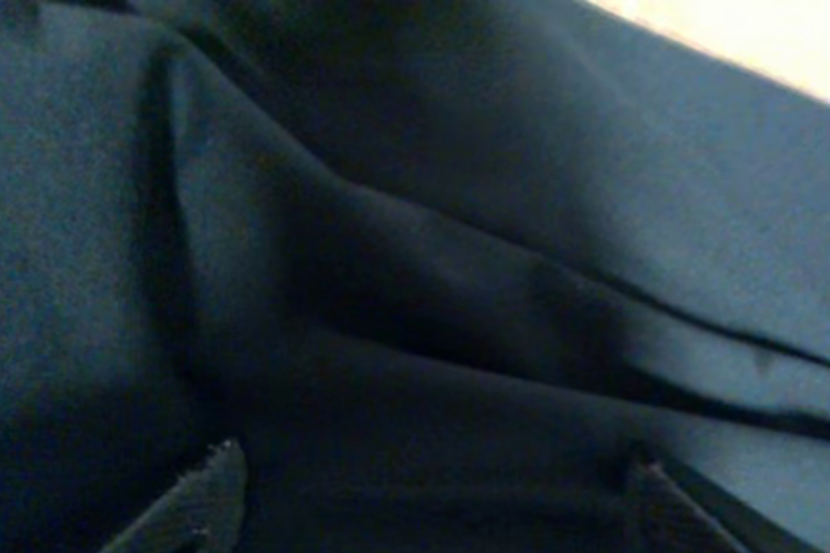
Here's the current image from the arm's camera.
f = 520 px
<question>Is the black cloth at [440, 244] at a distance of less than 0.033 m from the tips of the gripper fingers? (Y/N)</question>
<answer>N.</answer>
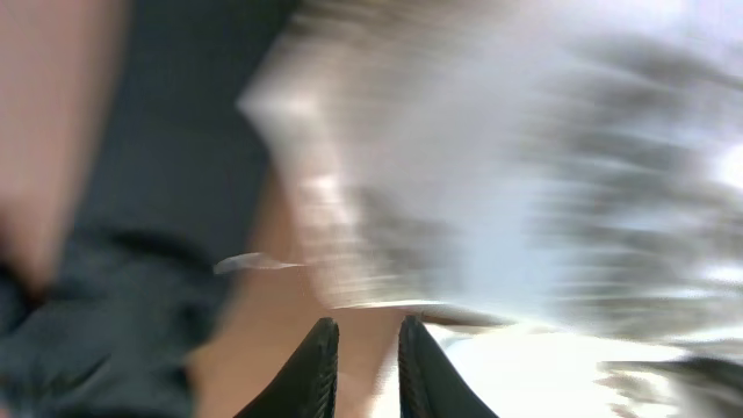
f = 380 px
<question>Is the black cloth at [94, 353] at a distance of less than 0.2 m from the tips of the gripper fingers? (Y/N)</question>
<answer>N.</answer>
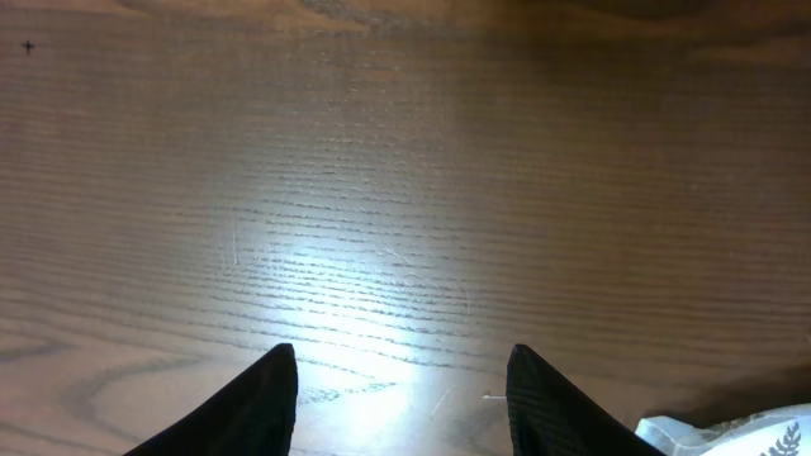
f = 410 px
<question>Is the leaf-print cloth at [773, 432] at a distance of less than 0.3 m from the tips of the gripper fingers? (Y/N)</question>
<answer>Y.</answer>
